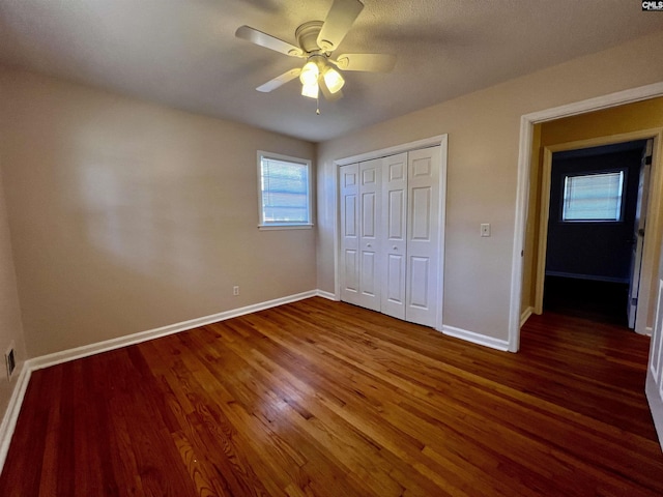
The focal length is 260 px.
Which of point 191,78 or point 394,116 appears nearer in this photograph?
point 191,78

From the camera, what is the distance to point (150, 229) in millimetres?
2686

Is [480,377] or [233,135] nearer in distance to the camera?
[480,377]

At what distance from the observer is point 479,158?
2.50 m

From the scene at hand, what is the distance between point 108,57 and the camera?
189cm

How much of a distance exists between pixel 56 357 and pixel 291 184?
10.0ft

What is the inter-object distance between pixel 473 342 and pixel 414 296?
0.75 m

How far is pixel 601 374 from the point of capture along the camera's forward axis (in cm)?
205

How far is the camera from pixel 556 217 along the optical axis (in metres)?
5.55

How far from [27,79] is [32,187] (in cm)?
84

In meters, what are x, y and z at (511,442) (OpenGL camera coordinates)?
(0.98, -1.06, -1.43)

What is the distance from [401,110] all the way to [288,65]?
1.37m

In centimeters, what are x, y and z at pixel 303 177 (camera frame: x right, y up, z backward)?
(-44, 109, -403)

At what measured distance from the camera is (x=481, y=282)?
2.58 m

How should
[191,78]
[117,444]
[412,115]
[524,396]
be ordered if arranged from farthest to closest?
[412,115], [191,78], [524,396], [117,444]

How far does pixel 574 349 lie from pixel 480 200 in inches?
64.4

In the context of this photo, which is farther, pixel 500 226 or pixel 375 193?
pixel 375 193

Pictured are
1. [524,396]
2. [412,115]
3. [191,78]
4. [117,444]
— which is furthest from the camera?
[412,115]

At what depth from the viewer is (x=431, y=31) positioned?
167 centimetres

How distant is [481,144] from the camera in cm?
248

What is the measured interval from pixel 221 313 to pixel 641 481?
3.48 meters

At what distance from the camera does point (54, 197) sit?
7.22ft

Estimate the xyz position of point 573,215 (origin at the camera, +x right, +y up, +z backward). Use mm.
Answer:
(4946, 667, -5355)
